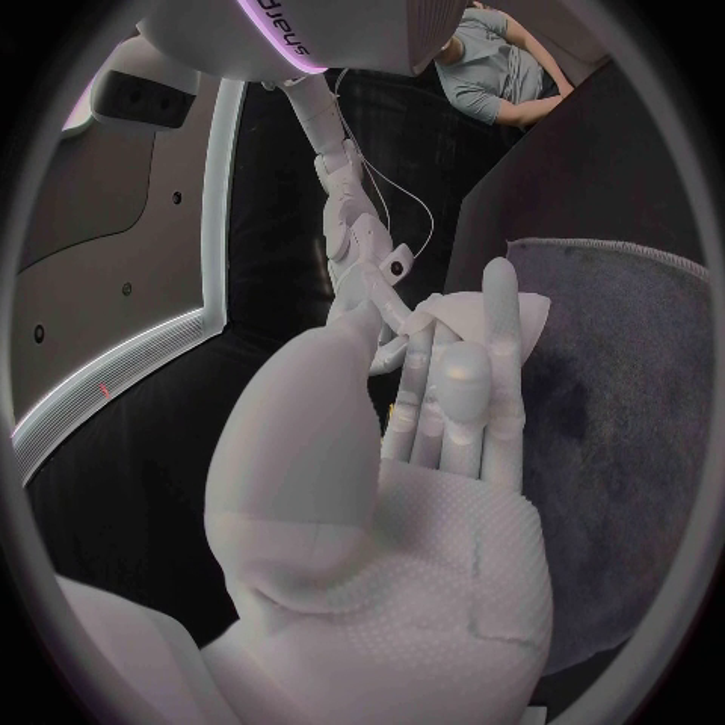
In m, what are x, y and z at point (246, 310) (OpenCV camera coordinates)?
(-0.828, -0.297, 1.288)

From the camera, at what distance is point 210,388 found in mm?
960

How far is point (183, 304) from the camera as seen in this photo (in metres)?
1.02

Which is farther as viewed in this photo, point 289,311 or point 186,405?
point 289,311

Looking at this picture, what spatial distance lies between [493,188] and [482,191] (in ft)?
0.23

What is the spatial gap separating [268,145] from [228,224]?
507mm

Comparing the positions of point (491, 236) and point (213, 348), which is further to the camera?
point (213, 348)

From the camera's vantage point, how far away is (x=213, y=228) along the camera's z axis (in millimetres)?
1050

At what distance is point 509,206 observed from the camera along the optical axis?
0.751ft

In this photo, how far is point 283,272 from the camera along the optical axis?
3.910 ft

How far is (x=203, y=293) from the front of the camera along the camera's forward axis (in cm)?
111.1

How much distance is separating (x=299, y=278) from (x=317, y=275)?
4.72 inches

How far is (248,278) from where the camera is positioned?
4.008 feet

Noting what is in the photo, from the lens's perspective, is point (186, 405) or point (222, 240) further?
point (222, 240)

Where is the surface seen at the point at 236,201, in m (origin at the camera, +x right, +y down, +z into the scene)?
(-0.889, -0.896, 1.091)

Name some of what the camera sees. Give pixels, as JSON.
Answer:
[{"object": "mask", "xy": [453, 316]}]

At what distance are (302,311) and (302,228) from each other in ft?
1.36

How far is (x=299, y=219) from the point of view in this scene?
3.571ft
